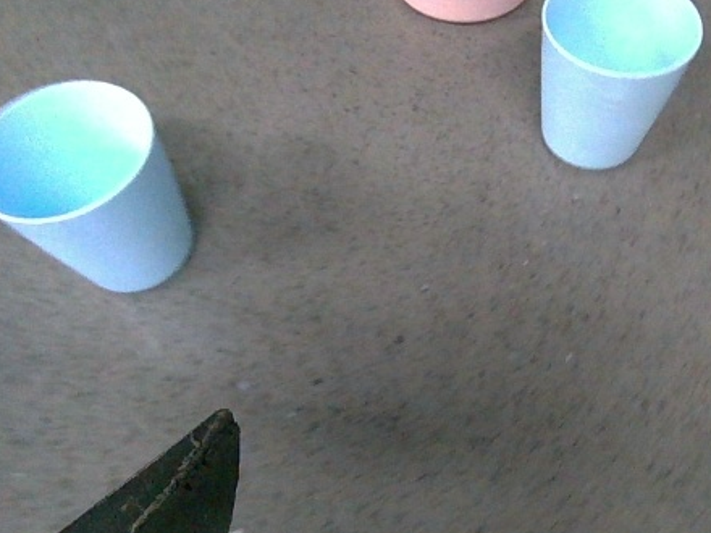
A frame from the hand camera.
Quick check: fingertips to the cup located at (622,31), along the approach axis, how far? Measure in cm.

29.1 cm

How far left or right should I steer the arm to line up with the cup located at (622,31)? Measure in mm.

right: 84 mm

